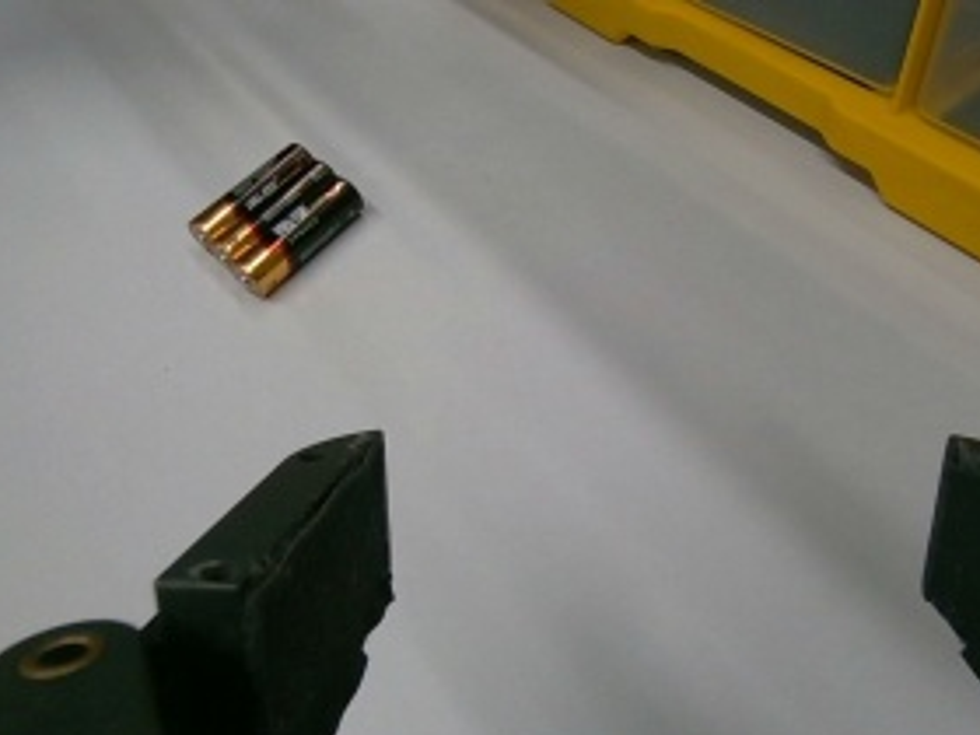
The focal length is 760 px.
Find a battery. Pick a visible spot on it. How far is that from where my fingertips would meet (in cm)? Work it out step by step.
Where the fingertips would meet: at (643, 479), depth: about 11.2 cm
Battery: at (320, 218), depth: about 25.4 cm
Ahead = object depth - fingertip depth = 25.4 - 11.2 = 14.2 cm
Right of the fingertips: about -9.7 cm
Down from the fingertips: about -7.7 cm
Straight-line distance = sqrt(ahead^2 + right^2 + down^2) = sqrt(14.2^2 + (-9.7)^2 + (-7.7)^2) = 18.8 cm
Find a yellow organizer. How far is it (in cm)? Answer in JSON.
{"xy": [957, 180], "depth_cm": 22.5}
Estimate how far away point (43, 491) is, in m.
0.214
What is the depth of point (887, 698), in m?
0.164
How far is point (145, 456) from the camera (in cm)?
21.8
